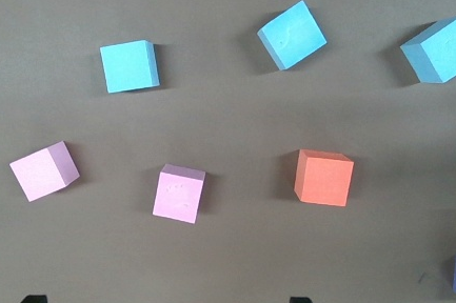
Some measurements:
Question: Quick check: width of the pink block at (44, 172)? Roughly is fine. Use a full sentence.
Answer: A gripper closing on the pink block at (44, 172) needs an opening of about 8 cm.

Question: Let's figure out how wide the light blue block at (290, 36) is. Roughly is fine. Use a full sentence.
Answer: Edge to edge, the light blue block at (290, 36) spans 7 cm.

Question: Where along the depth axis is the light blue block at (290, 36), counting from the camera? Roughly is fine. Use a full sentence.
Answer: The distance between the lens and the light blue block at (290, 36) is 50 cm.

